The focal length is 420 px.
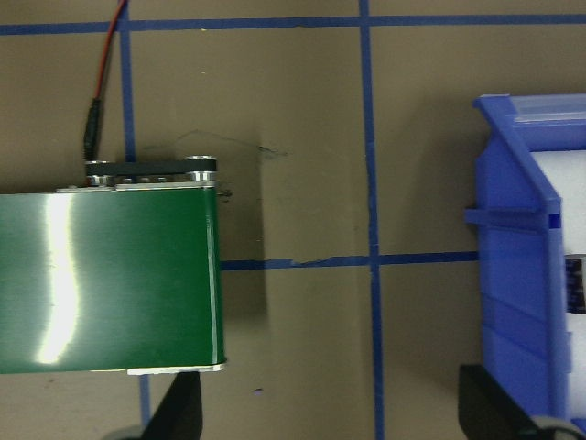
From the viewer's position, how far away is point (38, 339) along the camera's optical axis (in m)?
0.35

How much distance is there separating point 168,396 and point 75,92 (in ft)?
1.25

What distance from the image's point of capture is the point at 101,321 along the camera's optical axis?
35.5 centimetres

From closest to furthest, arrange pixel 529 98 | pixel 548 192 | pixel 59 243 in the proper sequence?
1. pixel 548 192
2. pixel 59 243
3. pixel 529 98

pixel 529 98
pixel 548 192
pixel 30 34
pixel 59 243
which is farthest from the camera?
pixel 30 34

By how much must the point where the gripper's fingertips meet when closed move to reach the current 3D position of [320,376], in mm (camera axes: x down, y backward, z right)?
(102, -272, 12)

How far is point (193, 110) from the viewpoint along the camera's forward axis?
0.42 meters

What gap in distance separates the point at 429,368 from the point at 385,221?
0.16m

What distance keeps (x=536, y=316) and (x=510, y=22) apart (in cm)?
29.3

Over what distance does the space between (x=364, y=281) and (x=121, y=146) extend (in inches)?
10.91

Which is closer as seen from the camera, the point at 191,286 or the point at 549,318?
the point at 549,318

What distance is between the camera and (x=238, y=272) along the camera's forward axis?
1.390 ft

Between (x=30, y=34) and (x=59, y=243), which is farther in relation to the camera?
(x=30, y=34)

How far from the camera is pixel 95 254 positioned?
35.4cm

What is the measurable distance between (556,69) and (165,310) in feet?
1.47

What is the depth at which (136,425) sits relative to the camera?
426 millimetres

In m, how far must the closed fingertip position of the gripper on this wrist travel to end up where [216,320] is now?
0.22

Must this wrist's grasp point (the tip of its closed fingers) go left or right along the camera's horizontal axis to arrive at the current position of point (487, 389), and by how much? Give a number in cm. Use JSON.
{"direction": "right", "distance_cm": 4.6}

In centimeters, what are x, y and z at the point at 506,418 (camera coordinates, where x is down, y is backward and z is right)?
(5.3, -11.2, 5.5)

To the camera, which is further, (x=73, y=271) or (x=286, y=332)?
(x=286, y=332)

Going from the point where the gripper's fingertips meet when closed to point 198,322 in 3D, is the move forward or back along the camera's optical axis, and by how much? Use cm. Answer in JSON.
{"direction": "forward", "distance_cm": 19.9}

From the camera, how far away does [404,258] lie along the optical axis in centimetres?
43.1

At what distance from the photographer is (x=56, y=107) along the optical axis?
0.41 m

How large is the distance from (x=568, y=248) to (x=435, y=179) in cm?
15.2

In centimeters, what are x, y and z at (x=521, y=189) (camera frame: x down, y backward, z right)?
(-2.3, -33.9, 17.9)

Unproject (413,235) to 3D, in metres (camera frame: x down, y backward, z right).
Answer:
(0.018, -0.431, 0.117)

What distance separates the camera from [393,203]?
0.43 meters
